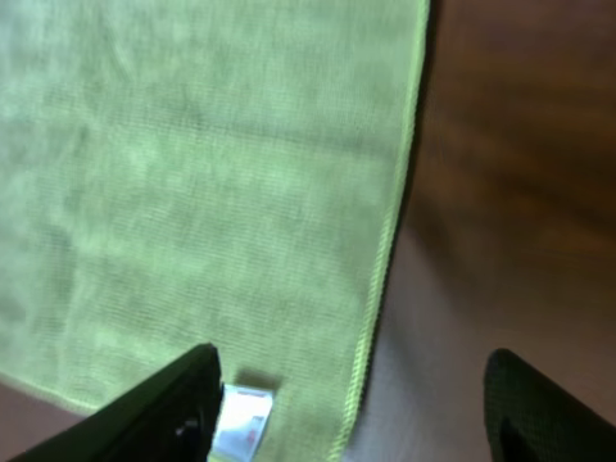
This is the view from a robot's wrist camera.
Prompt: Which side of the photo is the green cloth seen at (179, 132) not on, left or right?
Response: right

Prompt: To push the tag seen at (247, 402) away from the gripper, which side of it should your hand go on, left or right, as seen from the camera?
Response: right

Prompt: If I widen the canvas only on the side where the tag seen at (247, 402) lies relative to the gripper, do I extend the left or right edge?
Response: left

